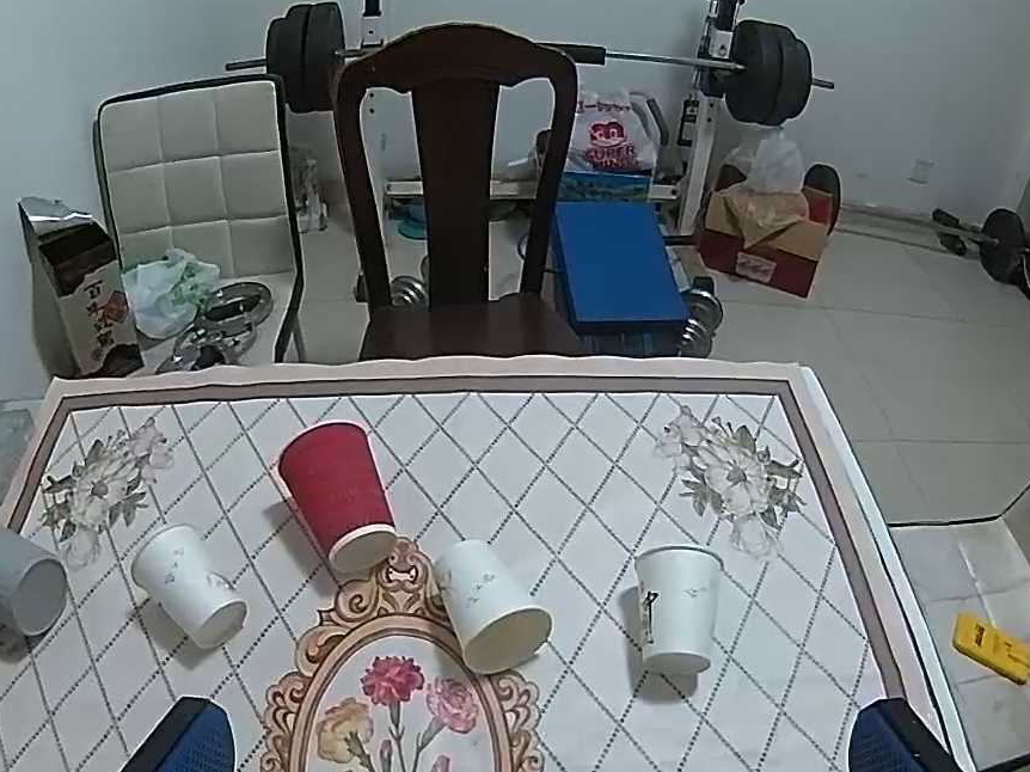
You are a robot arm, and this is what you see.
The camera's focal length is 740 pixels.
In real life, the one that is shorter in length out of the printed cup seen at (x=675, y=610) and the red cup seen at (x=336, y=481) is the printed cup.
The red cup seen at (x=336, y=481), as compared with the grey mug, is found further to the right in the image.
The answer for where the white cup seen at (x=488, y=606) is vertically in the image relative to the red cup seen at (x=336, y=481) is down.
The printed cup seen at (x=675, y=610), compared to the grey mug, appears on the right side in the image.
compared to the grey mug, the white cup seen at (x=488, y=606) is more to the right in this shot.
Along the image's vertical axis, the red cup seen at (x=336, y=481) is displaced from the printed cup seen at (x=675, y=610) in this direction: up.
